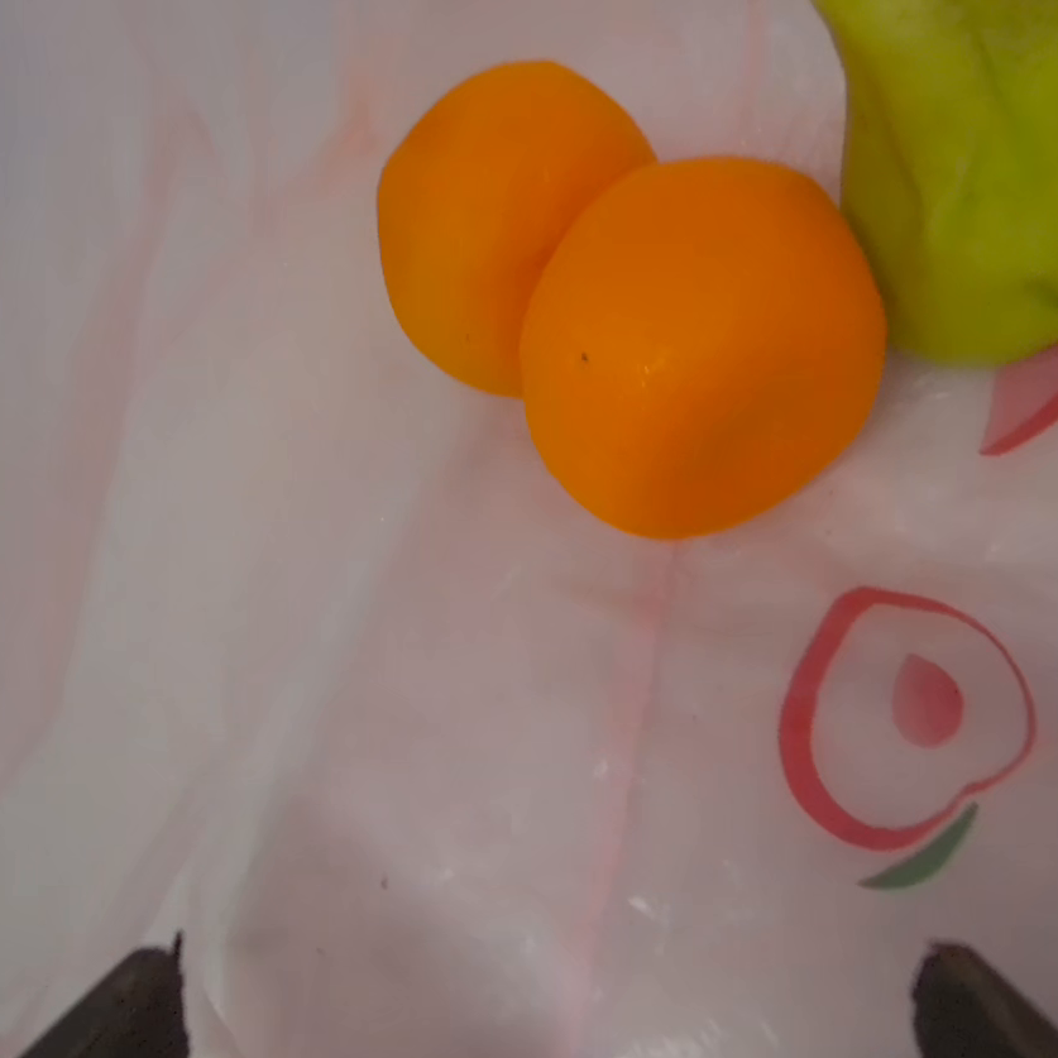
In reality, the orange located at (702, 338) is 0.07 m wide.
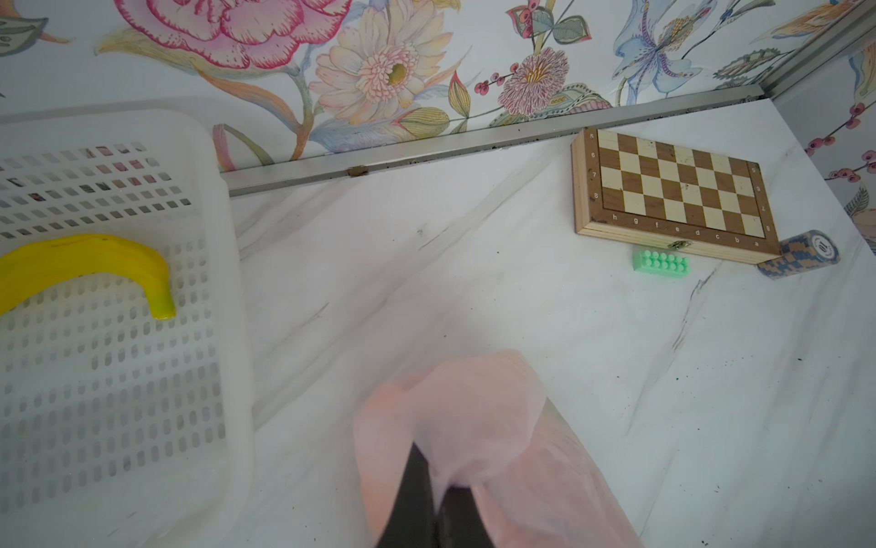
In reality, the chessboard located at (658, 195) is 0.13 m wide.
